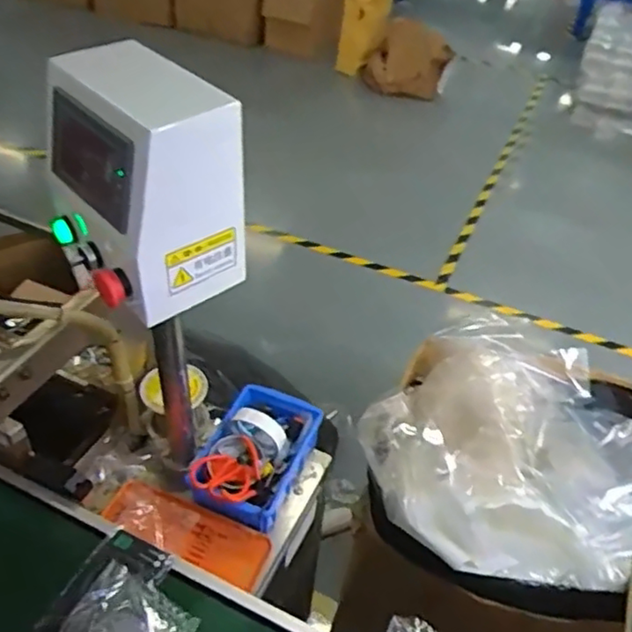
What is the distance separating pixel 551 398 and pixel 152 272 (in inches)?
37.32

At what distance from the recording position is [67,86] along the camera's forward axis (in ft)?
1.83

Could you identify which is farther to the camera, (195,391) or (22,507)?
(195,391)

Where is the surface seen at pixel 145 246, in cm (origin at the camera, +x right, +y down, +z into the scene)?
(-15.2, -6.2, 57.2)

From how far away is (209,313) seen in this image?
7.602ft

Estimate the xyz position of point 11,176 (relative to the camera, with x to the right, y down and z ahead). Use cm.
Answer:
(-113.9, -52.1, 239.4)

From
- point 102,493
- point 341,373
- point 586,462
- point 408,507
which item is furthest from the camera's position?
point 341,373

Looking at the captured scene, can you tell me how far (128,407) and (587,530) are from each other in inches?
31.25

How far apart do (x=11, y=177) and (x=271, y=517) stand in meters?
2.04

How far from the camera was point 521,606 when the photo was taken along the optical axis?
952 millimetres

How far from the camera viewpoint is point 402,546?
102.7cm

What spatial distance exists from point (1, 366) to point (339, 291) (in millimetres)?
1707

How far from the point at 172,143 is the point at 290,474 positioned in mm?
547

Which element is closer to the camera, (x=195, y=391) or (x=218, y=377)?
(x=195, y=391)

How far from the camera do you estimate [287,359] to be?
2.35m

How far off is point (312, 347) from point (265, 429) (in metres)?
1.47

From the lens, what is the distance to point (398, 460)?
1.14m

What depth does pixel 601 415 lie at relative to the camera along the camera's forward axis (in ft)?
4.21

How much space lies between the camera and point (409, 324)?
233.0 centimetres

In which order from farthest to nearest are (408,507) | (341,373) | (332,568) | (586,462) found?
(341,373) → (332,568) → (586,462) → (408,507)

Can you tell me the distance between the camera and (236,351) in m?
1.75

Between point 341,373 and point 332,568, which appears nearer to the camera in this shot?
point 332,568

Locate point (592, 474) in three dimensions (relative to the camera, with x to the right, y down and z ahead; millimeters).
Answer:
(526, 300, 1218)
